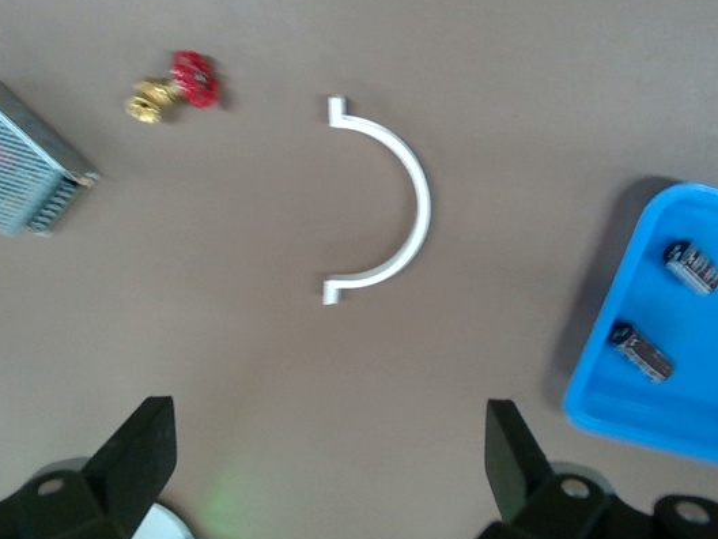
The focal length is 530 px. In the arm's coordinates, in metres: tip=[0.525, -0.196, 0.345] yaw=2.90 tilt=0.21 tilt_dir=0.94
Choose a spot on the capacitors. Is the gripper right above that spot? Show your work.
Capacitors: pixel (639, 353)
Spot straight below the gripper: (381, 191)
Error right in the picture ≈ 0.248 m
Error up in the picture ≈ -0.153 m
Picture right, in the arm's axes = (cos(yaw), sin(yaw)) = (cos(2.90), sin(2.90)) = (-0.971, 0.239)
Picture up, in the arm's axes = (-sin(yaw), cos(yaw)) = (-0.239, -0.971)
Move = error right * picture right + error up * picture up = 0.248 * (-0.971, 0.239) + (-0.153) * (-0.239, -0.971) = (-0.204, 0.208) m
Target = tip + move = (0.525, -0.196) + (-0.204, 0.208) = (0.321, 0.012) m
Length of the move = sqrt((-0.204)^2 + 0.208^2) = 0.291 m
Lined up (within 0.02 m)? 0.291 >= 0.02, so no
